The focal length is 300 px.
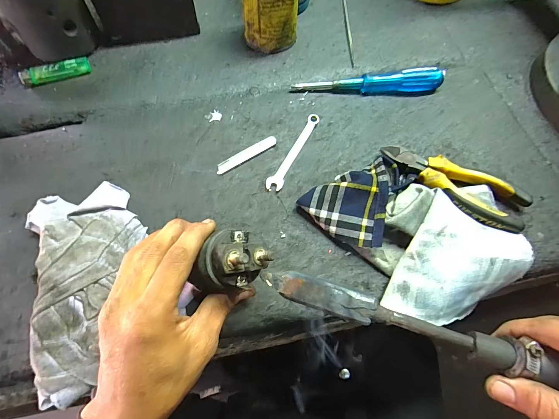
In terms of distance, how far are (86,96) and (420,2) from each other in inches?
20.77

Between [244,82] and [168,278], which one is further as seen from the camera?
[244,82]

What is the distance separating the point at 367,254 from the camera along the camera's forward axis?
299 millimetres

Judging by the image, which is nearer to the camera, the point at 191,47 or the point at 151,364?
the point at 151,364

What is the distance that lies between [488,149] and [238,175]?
30.0 centimetres

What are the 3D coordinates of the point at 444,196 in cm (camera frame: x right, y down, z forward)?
(17.0, -1.3, 30.9)

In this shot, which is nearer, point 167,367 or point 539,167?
point 167,367

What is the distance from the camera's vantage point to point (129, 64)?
1.315 feet

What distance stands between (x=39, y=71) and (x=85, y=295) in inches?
11.75

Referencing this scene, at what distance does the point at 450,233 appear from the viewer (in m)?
0.29

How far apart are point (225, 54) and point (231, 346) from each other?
371mm

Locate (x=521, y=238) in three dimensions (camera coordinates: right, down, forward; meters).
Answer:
(0.239, 0.029, 0.298)

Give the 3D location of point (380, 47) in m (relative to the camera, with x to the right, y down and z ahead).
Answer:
(0.145, -0.234, 0.433)

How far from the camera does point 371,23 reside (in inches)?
17.94

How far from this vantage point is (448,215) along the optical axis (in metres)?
0.30

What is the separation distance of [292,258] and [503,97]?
36.3 centimetres

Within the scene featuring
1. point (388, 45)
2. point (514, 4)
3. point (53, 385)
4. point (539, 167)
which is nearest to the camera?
point (53, 385)

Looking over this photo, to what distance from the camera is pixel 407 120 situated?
1.256ft

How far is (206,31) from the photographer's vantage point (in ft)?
1.43

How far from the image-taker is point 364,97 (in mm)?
399

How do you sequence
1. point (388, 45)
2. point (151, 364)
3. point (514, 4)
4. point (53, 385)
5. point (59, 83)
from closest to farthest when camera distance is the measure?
1. point (151, 364)
2. point (53, 385)
3. point (59, 83)
4. point (388, 45)
5. point (514, 4)

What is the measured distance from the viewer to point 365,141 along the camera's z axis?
1.207 feet

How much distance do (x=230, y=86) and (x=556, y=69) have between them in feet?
1.35
